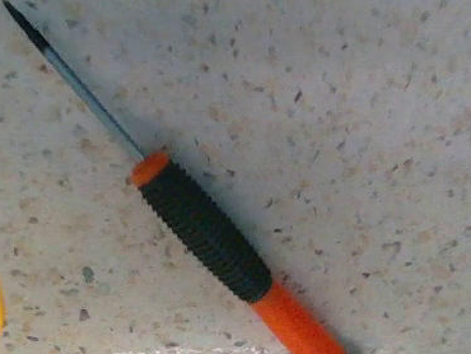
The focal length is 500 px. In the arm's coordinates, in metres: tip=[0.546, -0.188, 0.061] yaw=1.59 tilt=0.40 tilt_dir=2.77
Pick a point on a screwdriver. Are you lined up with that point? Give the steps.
Screwdriver: at (182, 204)
Going straight down, the gripper lands at: (217, 230)
Gap right in the image: about -0.010 m
Gap up in the image: about 0.007 m
Image right, in the arm's axes = (cos(yaw), sin(yaw)) = (cos(1.59), sin(1.59)) = (-0.019, 1.000)
Image up, in the arm's axes = (-sin(yaw), cos(yaw)) = (-1.000, -0.019)
Move = gap right * image right + gap up * image up = -0.010 * (-0.019, 1.000) + 0.007 * (-1.000, -0.019) = (-0.007, -0.010) m
New position = tip + move = (0.546, -0.188) + (-0.007, -0.010) = (0.539, -0.198) m
Distance to move = sqrt((-0.007)^2 + (-0.010)^2) = 0.012 m
Lined up (within 0.02 m)? 0.012 < 0.02, so yes
